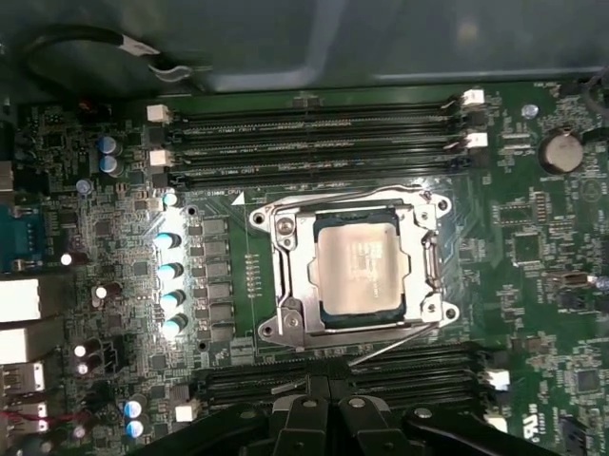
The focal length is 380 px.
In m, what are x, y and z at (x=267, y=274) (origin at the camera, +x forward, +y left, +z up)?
(0.189, 0.018, -0.021)

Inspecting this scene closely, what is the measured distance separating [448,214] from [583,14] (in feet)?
0.318

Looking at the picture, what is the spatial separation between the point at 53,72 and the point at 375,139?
0.476 ft

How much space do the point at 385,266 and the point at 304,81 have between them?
0.330ft

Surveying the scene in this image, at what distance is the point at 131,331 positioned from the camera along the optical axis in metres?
0.184

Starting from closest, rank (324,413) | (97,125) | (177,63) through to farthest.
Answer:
(324,413) → (177,63) → (97,125)

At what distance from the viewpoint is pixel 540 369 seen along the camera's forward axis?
0.659 feet

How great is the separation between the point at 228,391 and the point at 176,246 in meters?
0.076

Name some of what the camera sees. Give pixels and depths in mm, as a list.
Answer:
- socket (353, 276): 185 mm

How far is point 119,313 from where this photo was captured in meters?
0.183

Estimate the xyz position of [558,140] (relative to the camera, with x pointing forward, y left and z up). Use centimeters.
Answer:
(19.6, -13.3, 4.9)

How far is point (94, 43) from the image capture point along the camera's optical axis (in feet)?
0.445

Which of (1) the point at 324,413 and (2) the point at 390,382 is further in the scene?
(2) the point at 390,382

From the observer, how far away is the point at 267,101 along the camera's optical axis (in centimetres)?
18.9

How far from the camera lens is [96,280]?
183 mm

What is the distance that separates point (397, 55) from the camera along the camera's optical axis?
0.166 meters

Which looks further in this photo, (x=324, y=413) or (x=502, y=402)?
(x=502, y=402)

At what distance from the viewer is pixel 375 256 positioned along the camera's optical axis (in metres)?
0.185
